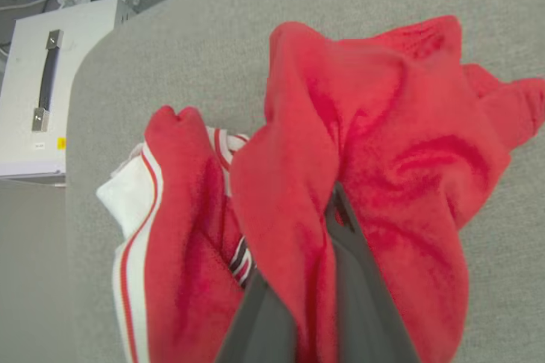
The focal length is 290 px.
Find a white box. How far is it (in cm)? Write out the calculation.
Location: (35, 89)
Edge pixels: (9, 178), (76, 5)
Size in the image = √((76 - 9)² + (178 - 5)²) = 186 px
True size ≈ 34.6 cm
Depth = focal length · true size / size in the image = 290 · 34.6 / 186 = 53.9 cm
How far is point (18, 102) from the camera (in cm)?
52.0
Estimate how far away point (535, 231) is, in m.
0.163
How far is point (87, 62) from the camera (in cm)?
28.5
